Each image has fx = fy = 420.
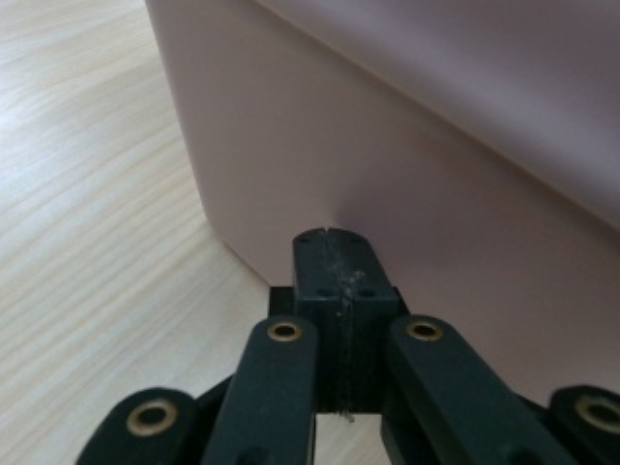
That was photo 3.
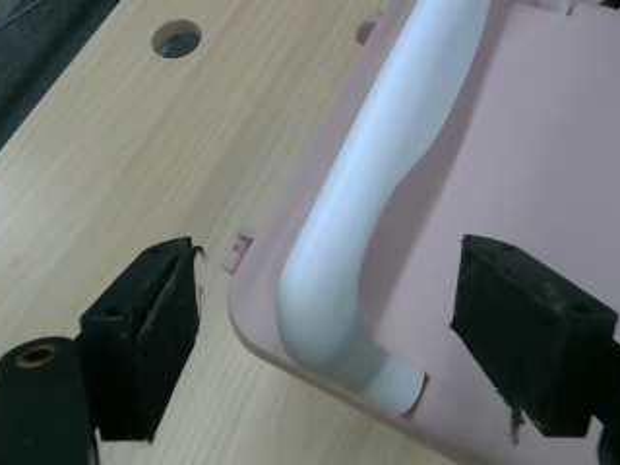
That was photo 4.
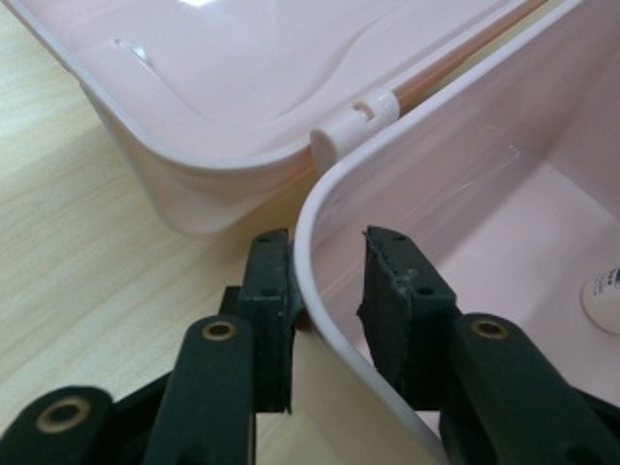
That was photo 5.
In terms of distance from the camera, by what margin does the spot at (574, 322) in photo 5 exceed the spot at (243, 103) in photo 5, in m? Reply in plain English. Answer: The spot at (574, 322) in photo 5 sits 0.088 m further back.
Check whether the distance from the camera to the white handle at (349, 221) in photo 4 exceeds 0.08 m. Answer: Yes.
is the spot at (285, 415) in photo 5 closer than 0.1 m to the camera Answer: No.
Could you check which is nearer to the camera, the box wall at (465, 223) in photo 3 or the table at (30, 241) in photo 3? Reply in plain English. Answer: I'd say the box wall.
